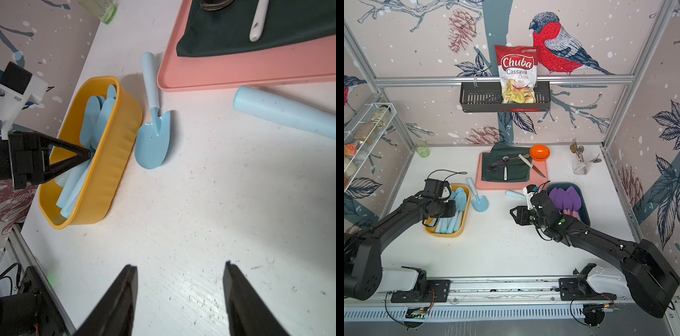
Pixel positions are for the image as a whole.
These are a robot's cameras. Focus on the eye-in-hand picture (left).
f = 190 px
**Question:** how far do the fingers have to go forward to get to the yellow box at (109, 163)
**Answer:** around 20.3 cm

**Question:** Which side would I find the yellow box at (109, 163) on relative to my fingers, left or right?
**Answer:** left

